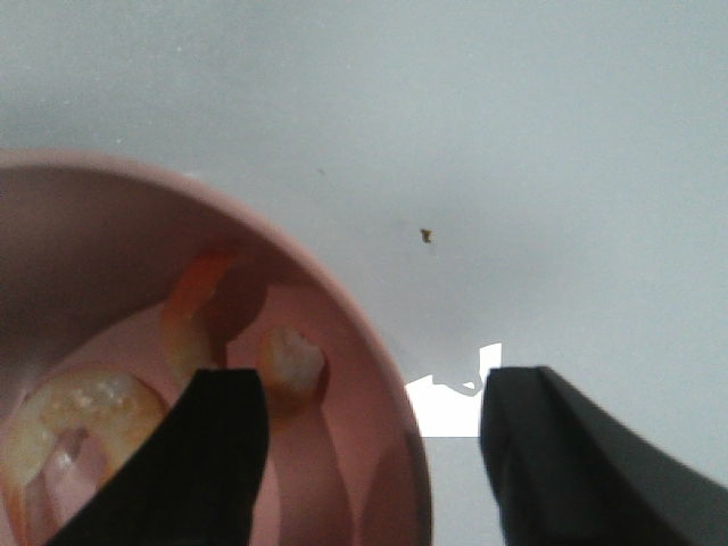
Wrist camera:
Input: For this image, determine the depth of the point at column 104, row 125. In meters, please. No need to be exact.
Output: 0.14 m
Input: Next, the distance between the point at column 47, row 487 and the point at column 406, row 76. In meters, please. No need to be exact.
Output: 0.14 m
Input: How much distance separates the camera from the point at column 47, row 487, in meters? No need to be exact.
Output: 0.14 m
Input: distance the point at column 190, row 478 and the point at column 549, row 341
In meters, please. No need to be exact.
Output: 0.10 m
Input: Depth of the point at column 190, row 478 from the viewer, in meters? No need to be exact.
Output: 0.08 m
